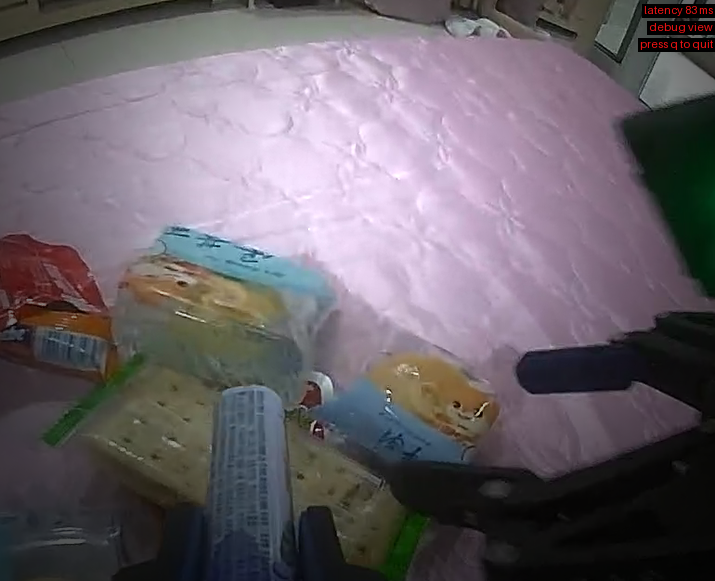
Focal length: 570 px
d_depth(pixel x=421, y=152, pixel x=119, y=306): 169 mm.
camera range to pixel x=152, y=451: 173 mm.
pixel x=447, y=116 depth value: 403 mm.
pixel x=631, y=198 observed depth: 395 mm.
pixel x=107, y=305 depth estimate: 237 mm.
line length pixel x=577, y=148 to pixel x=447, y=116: 111 mm.
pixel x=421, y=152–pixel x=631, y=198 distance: 171 mm.
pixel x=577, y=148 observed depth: 423 mm.
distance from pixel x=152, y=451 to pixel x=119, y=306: 57 mm.
